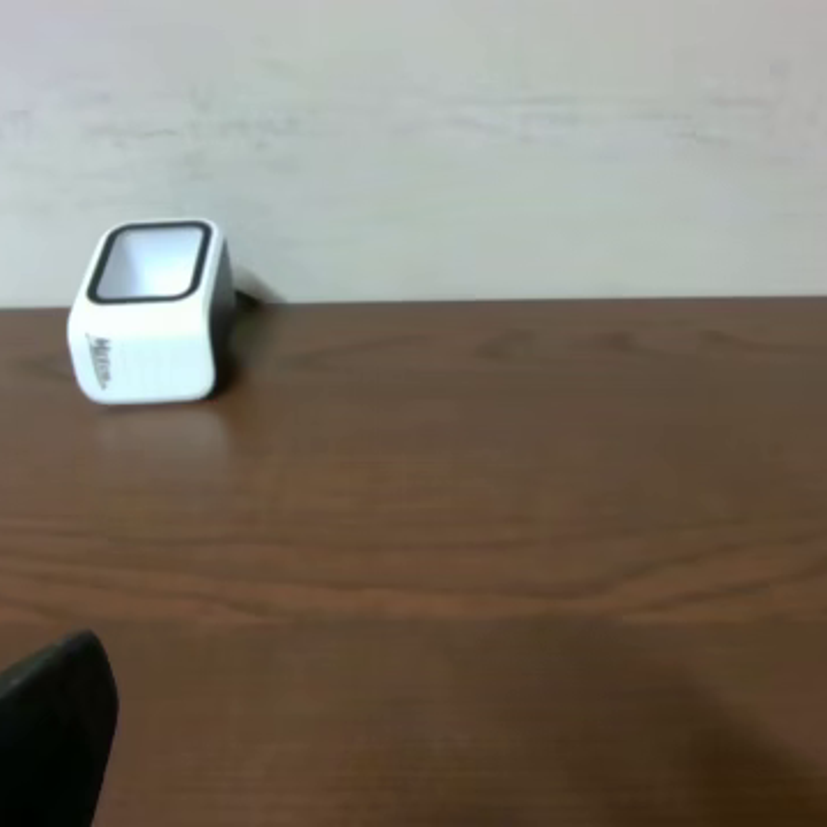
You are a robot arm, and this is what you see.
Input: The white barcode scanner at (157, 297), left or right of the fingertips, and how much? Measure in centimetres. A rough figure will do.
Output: Left by 20 centimetres.
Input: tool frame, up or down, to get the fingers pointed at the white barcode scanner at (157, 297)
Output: Down.
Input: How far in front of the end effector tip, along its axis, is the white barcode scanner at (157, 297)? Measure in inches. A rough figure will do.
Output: Roughly 15 inches.
